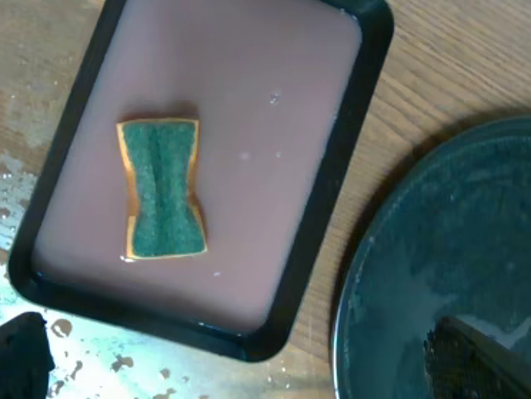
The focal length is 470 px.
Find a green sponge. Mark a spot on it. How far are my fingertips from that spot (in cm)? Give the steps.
Where the fingertips would meet: at (234, 339), depth ~ 9.5 cm
Green sponge: at (157, 140), depth ~ 30.3 cm
Forward = object depth - fingertip depth = 30.3 - 9.5 = 20.8 cm
Right of the fingertips ~ -5.2 cm
Down from the fingertips ~ -5.6 cm
Distance = sqrt(forward**2 + right**2 + down**2) = sqrt(20.8**2 + (-5.2)**2 + (-5.6)**2) = 22.2 cm
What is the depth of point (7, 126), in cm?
30.7
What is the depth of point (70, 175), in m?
0.314
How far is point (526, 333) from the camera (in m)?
0.407
